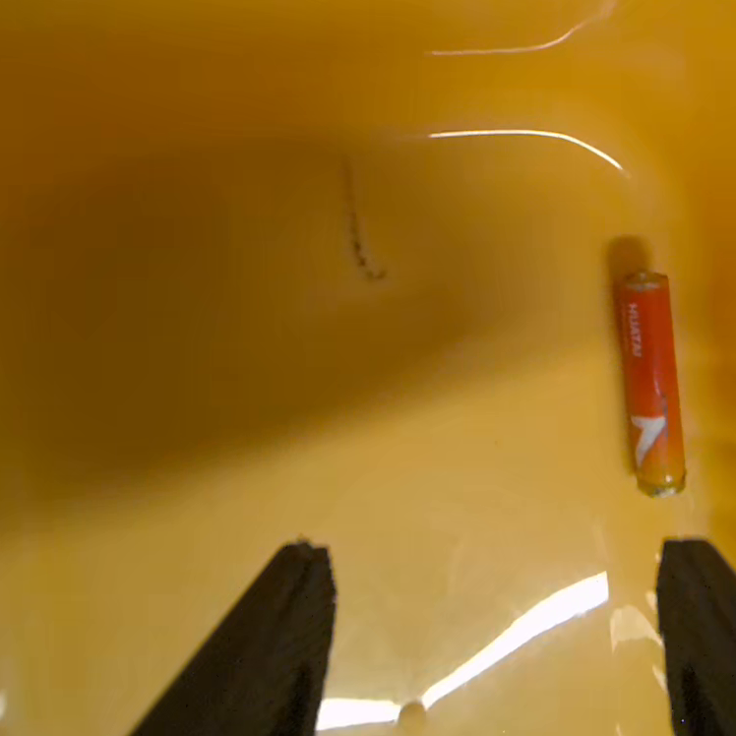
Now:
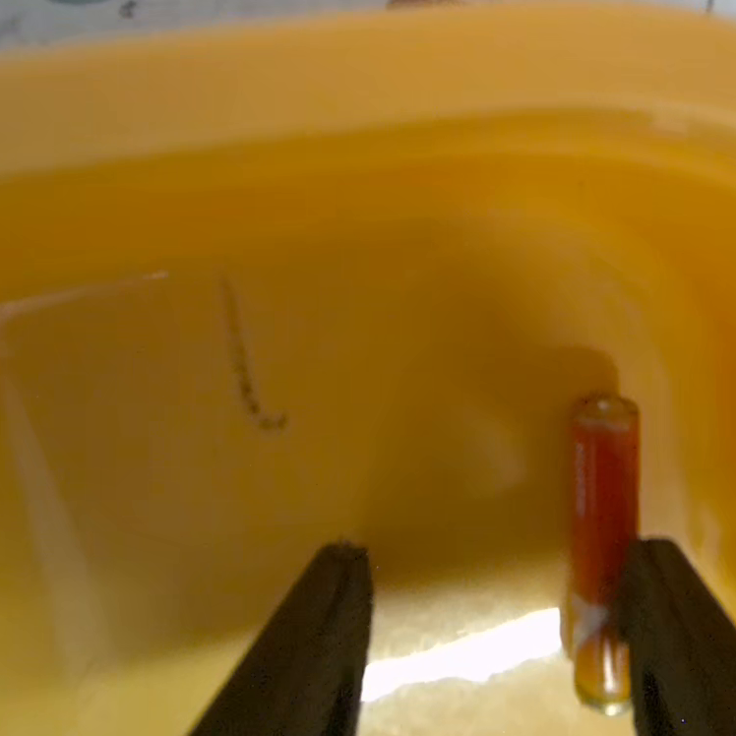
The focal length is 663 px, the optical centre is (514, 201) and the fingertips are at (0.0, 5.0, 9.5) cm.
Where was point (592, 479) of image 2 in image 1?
[639, 330]
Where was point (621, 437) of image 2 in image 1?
[654, 298]
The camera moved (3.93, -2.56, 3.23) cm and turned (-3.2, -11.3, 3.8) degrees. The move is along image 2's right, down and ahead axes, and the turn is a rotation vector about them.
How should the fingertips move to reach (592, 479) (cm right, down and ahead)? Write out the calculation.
In image 1: (639, 330)
Lens distortion: small
With the camera's turn undone = (639, 330) rotated by (3.2, 11.3, -3.8) degrees = (787, 285)
Parallax in x = 787 - 592 = 195 px
Pixels from centre = 787 - 514 = 273 px
Depth = (focal length * move right - pixels from centre * move ahead) / parallax = (663 * 3.93 - 273 * 3.23) / 195 = (2605.59 - 881.79) / 195 = 1723.8 / 195 = 8.8 cm
Right of the camera: about 1.0 cm
Down from the camera: about 3.5 cm
Offset = (right, down, depth) - fingertips = (1.0, 3.5, 8.8) - (0.0, 5.0, 9.5) = (1.0, -1.5, -0.7) cm
Is that point where the fingertips would close? maybe
